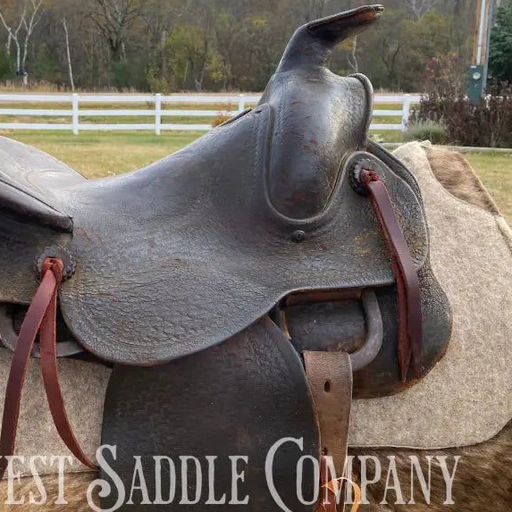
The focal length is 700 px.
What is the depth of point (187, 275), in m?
0.670
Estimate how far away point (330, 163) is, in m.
0.711
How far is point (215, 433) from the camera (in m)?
0.637
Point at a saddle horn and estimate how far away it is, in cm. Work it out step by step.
Position in the image: (314, 114)
Endpoints: (293, 218), (336, 14)
Size in the image = sqrt((336 - 293)^2 + (218 - 14)^2) = 208 px
True size: about 21.9 cm
Distance from the camera = focal length * true size / size in the image = 700 * 21.9 / 208 = 73.7 cm
